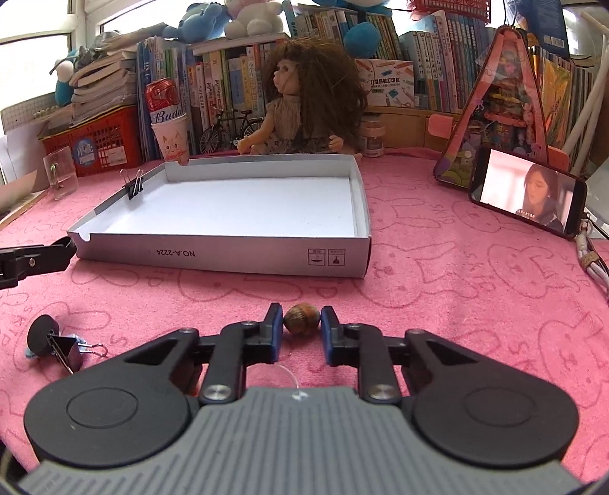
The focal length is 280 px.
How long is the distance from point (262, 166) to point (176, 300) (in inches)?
10.17

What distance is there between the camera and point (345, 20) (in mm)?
455

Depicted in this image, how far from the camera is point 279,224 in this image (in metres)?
0.28

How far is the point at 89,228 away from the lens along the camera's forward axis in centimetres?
25.6

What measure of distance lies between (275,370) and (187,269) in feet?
0.40

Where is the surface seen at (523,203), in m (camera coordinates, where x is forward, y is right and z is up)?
(0.272, 0.278, 0.049)

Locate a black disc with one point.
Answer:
(43, 335)

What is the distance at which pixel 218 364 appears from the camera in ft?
0.23

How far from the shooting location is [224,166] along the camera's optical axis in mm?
405

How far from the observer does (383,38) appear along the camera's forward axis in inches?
17.76

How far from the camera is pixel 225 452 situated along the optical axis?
0.04 metres

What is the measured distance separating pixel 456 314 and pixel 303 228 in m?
0.16

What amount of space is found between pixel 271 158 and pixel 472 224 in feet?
0.92

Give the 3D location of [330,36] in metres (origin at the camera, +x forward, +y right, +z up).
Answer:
(0.476, 0.061, 0.427)

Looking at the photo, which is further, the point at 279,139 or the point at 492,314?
the point at 279,139

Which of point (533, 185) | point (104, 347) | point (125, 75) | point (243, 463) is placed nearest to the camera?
point (243, 463)

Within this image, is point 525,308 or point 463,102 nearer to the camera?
point 525,308

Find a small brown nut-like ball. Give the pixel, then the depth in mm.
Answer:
(302, 319), 147 mm

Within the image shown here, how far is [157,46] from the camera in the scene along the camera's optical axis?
0.45m

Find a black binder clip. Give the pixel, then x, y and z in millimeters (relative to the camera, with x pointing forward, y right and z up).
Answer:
[69, 352], at (115, -136, -65)
